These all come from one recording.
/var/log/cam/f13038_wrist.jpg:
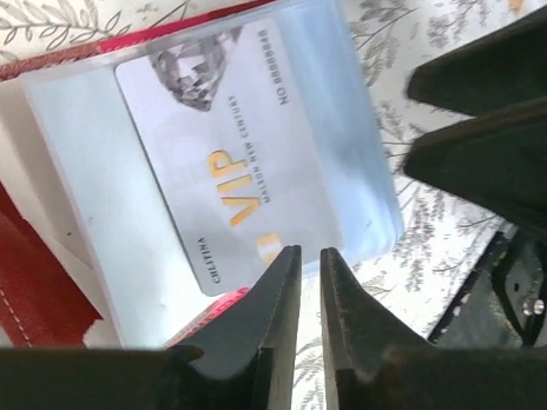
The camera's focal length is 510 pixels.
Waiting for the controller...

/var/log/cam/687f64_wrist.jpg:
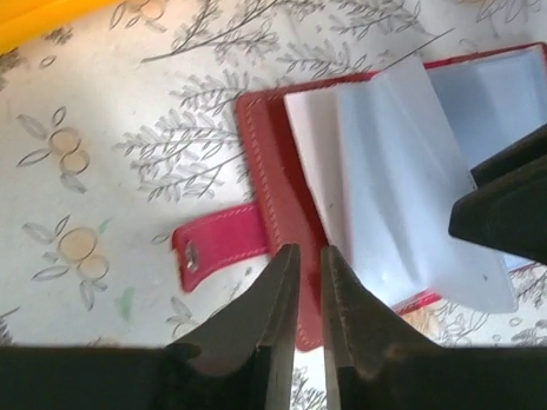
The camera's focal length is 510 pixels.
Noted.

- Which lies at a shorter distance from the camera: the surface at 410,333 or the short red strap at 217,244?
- It looks like the surface at 410,333 is nearer.
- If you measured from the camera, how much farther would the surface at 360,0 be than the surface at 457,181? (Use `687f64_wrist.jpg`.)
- Depth difference is 4.0 centimetres.
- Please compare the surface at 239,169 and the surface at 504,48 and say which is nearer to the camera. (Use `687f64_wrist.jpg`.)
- The surface at 239,169 sits closer.
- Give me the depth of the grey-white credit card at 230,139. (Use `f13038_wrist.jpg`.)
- About 17.7 centimetres.
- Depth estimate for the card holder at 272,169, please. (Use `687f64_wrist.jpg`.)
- Its depth is about 19.8 centimetres.
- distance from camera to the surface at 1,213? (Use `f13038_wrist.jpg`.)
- It's 15.1 centimetres away.
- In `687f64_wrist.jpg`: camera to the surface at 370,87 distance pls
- It's roughly 19.4 centimetres from the lens.
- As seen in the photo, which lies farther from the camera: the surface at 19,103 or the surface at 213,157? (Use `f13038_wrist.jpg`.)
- That's the surface at 213,157.
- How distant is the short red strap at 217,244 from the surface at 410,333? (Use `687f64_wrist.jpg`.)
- Straight line: 12.2 centimetres.
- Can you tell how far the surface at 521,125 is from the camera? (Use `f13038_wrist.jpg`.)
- Around 13.4 centimetres.
